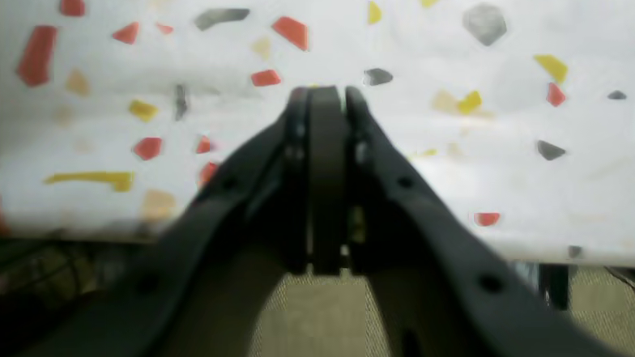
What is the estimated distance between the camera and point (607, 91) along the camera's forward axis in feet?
0.474

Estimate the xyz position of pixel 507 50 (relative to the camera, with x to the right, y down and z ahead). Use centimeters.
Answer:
(6.5, -4.4, 14.5)

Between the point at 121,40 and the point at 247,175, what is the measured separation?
0.093 metres

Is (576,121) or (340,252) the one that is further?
(576,121)

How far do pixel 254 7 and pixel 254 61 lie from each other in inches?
0.74

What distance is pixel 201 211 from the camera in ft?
0.265

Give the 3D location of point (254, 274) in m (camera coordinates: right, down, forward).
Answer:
(-0.013, 0.019, 0.091)

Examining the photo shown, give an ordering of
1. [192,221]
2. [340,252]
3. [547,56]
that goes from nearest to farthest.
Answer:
[192,221]
[340,252]
[547,56]

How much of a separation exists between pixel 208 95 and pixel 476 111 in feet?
0.305

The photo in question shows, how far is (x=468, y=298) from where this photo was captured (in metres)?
0.062

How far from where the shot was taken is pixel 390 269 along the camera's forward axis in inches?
3.50

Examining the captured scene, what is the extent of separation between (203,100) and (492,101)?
0.100 meters

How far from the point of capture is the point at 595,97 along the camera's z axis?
14.5cm

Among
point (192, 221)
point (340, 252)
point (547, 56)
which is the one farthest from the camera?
point (547, 56)

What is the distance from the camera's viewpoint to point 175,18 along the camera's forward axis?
14.9 centimetres

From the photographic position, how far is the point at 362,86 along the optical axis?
0.493 feet

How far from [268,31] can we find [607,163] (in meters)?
0.123

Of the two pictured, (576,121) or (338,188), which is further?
(576,121)

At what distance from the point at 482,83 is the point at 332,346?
0.966 meters

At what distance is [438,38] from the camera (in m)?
0.146

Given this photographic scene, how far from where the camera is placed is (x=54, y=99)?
151 mm

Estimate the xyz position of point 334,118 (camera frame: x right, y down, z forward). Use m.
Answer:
(0.004, -0.014, 0.104)

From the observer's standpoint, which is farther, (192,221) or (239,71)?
(239,71)
